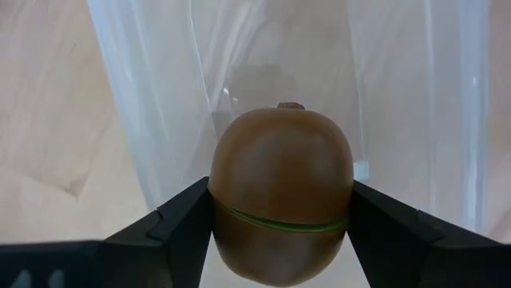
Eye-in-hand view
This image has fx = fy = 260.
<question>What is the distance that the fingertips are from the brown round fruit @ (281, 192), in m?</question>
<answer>0.029</answer>
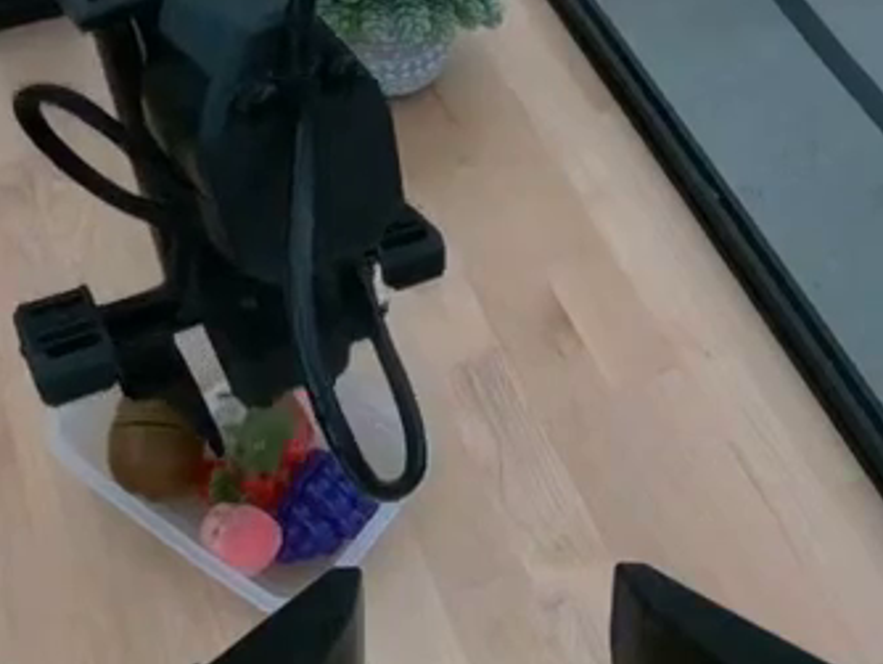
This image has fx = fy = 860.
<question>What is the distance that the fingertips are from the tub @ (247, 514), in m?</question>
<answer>0.315</answer>
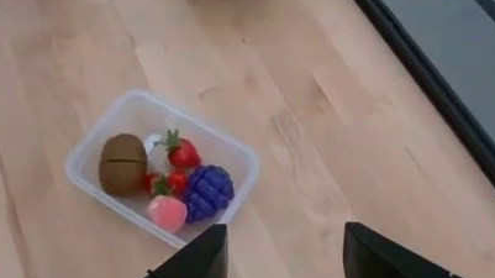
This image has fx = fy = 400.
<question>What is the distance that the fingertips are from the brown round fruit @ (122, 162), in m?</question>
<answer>0.319</answer>
